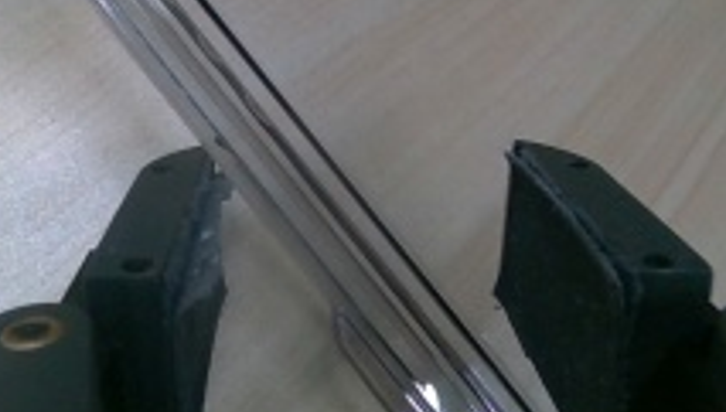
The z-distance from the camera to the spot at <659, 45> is 16.4 cm.
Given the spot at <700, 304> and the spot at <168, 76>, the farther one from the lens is the spot at <168, 76>.
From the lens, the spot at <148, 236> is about 7.4 cm away.
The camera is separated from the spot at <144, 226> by 7.6 cm.
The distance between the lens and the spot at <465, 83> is 14.2 cm.
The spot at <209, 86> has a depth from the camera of 12.2 cm.
